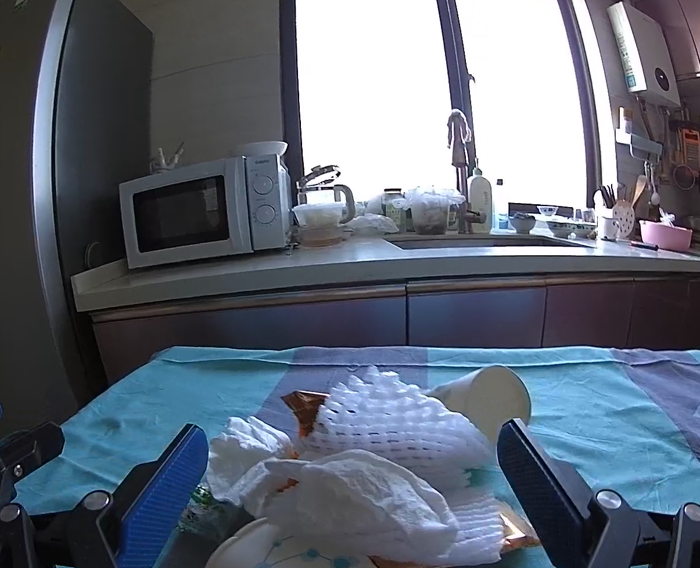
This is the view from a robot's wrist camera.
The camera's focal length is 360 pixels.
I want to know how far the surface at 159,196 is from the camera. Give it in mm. 821
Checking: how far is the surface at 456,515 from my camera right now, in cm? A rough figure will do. 14
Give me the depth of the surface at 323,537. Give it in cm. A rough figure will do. 13
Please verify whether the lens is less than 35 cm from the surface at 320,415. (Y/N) Y
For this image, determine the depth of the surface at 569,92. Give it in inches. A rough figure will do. 51
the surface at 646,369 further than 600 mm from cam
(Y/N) N
